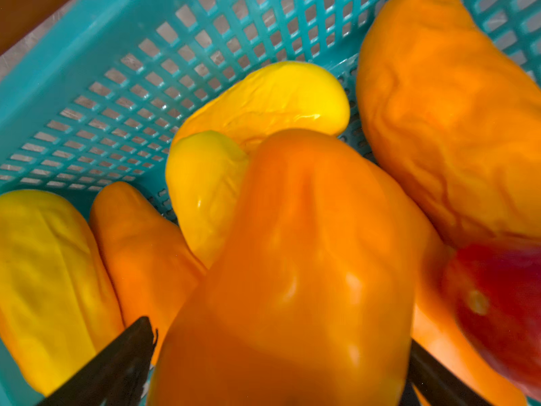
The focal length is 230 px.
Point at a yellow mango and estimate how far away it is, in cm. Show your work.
Position in the image: (289, 95)
Opposite edges: (183, 123), (344, 92)
Apparent span = √((344 − 183)² + (123 − 92)²) = 164 px
Real span ≈ 9.6 cm
Distance from the camera = focal length × real span / apparent span = 230 × 9.6 / 164 = 13.5 cm
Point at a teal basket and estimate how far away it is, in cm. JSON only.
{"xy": [75, 126], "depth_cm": 12.1}
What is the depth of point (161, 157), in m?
0.18
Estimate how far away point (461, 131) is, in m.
0.10
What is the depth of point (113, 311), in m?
0.14
